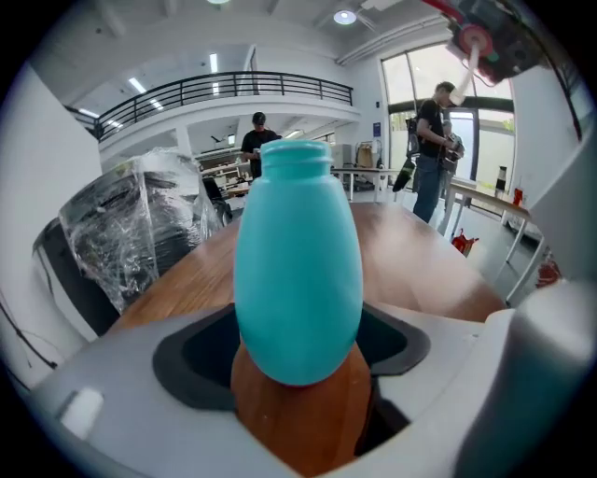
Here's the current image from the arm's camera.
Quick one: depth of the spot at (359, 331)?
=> ~6.5 centimeters
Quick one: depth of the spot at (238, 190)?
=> ~131.8 centimeters
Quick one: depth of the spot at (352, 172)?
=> ~197.5 centimeters
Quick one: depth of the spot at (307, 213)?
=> ~5.0 centimeters
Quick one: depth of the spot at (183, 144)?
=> ~223.9 centimeters
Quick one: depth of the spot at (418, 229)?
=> ~26.8 centimeters
